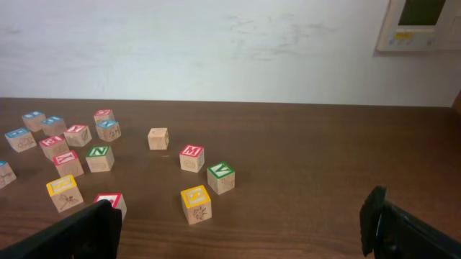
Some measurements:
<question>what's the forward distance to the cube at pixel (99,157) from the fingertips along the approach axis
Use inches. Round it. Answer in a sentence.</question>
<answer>The remaining forward travel before the fingers are even with the cube at pixel (99,157) is 10 inches.</answer>
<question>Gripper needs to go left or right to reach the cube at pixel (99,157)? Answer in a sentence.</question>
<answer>To bring the tool in line with the cube at pixel (99,157), nudge it left.</answer>
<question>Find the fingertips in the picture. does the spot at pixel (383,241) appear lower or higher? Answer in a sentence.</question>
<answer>The spot at pixel (383,241) is lower in the picture.</answer>
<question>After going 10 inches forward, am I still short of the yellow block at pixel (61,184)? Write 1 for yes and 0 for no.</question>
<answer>0</answer>
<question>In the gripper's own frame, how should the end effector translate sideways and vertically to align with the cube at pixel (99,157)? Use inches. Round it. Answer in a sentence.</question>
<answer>Move the gripper 8 inches to the left and 5 inches down.</answer>
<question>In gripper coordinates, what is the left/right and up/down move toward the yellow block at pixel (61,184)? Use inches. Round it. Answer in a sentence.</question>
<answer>It's 9 inches to the left and 5 inches down in the gripper's frame.</answer>
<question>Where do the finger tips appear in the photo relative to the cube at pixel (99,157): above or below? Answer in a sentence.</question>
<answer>In the photo, the finger tips are below the cube at pixel (99,157).</answer>
